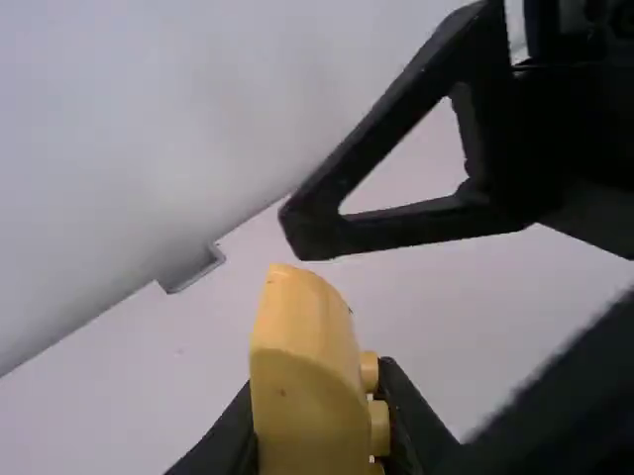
1. How far does the camera sit from the spot at column 498, row 140 in centimeters?
10.8 cm
2. For this image, determine the depth of the spot at column 248, row 373. I need it in centimeters.
30.9 cm
3. Work out how far the spot at column 402, row 157 is from the camera's viewpoint. I need it in centimeters.
49.1 cm
4. What's the range from the camera to the spot at column 237, row 383 in centimeters?
30.6 cm
5. What is the true 3D distance from the spot at column 159, row 83 to the spot at column 172, row 88 in centimeters?
1.1 cm
6. Checking: how far is the spot at column 159, row 83 from my camera right now in centimeters?
31.6 cm
7. Let me check the distance from the spot at column 498, row 140 to the spot at column 402, row 157. I need it in centimeters.
39.5 cm
